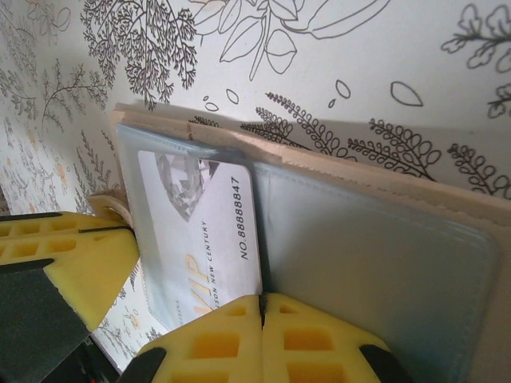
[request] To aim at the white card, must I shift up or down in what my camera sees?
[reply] up
